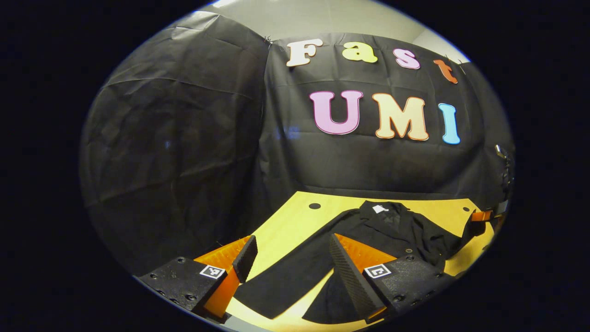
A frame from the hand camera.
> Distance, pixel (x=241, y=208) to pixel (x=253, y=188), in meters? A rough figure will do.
0.17 m
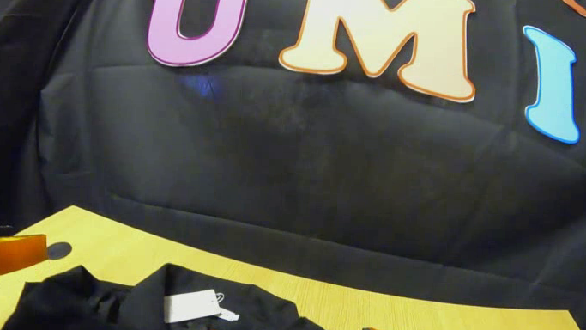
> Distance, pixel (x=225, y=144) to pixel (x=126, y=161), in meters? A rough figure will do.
0.27 m
